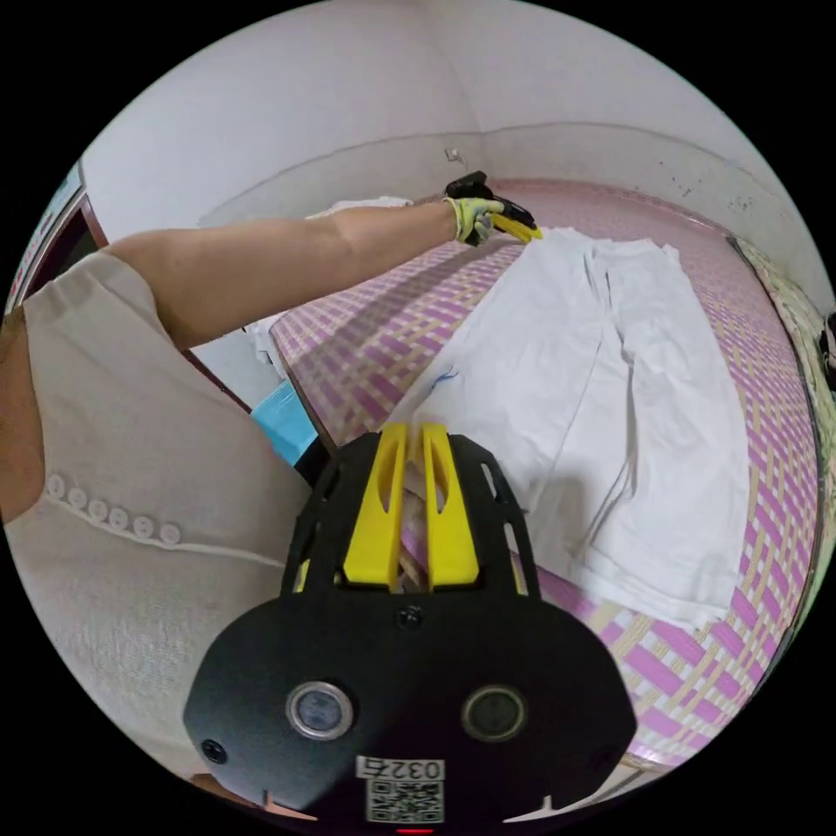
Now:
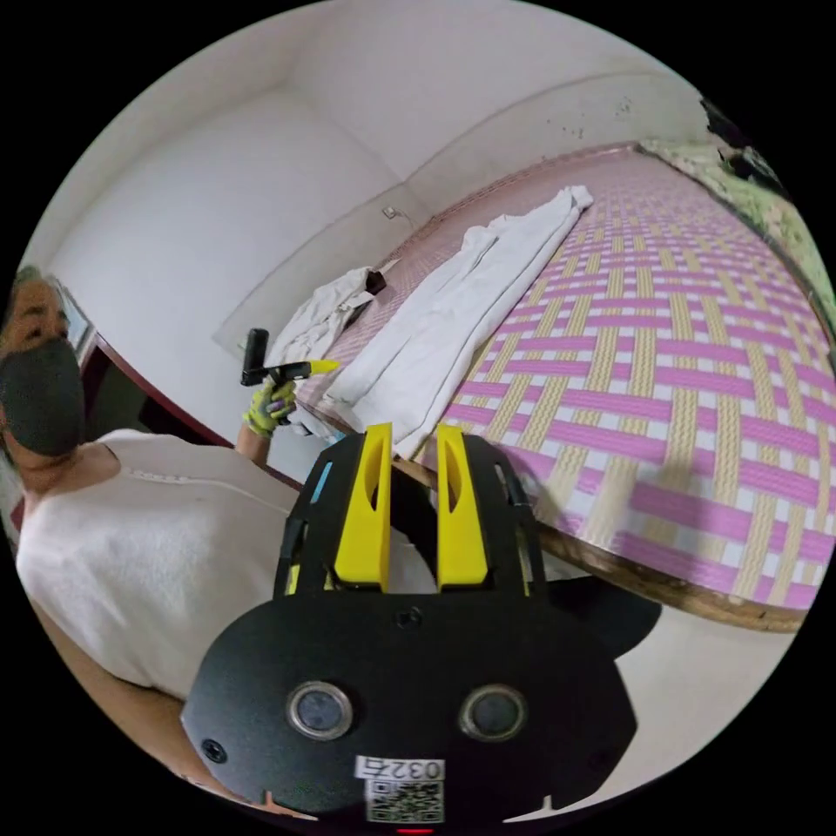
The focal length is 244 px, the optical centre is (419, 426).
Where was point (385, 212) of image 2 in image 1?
[447, 152]
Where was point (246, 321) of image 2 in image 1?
[245, 212]
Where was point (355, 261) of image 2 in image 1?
[393, 188]
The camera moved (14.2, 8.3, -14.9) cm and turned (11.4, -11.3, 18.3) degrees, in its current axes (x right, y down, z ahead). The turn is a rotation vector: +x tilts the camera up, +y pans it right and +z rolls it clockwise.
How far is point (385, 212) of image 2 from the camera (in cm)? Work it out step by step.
Match in image 1: (447, 152)
Lens distortion: too large to triangulate
Estimated depth ≈ 161.2 cm
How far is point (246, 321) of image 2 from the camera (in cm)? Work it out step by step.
Match in image 1: (245, 212)
Lens distortion: too large to triangulate
Estimated depth ≈ 138.0 cm
